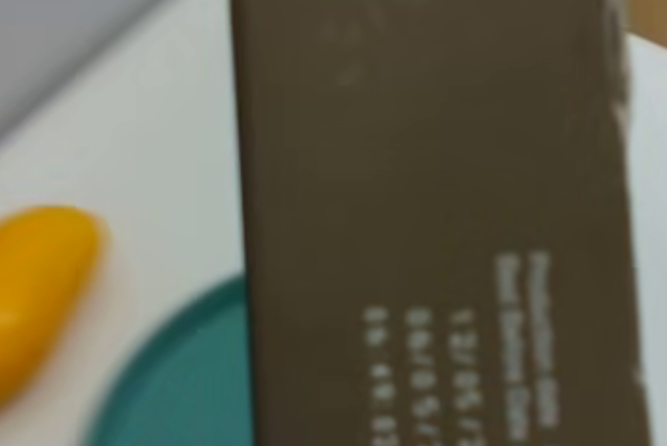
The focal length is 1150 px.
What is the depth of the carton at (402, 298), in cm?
9.3
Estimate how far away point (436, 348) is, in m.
0.091
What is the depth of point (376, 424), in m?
0.091
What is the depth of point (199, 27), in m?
0.723
